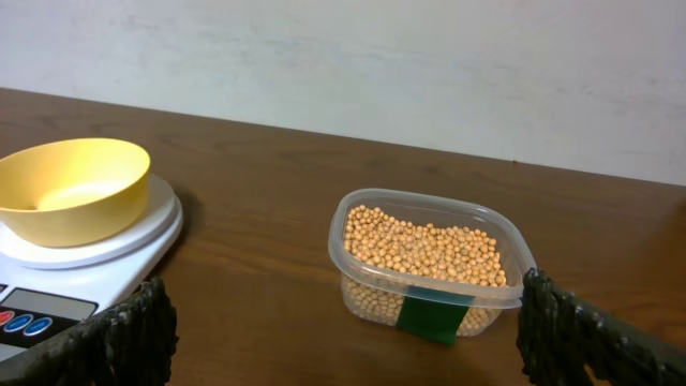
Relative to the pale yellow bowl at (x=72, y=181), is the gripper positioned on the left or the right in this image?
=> right
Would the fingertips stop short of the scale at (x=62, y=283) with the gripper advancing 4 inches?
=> yes
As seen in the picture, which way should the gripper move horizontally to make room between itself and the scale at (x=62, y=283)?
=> right
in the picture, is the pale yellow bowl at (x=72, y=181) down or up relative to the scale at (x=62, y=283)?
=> up
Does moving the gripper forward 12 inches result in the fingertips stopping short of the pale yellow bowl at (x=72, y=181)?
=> no
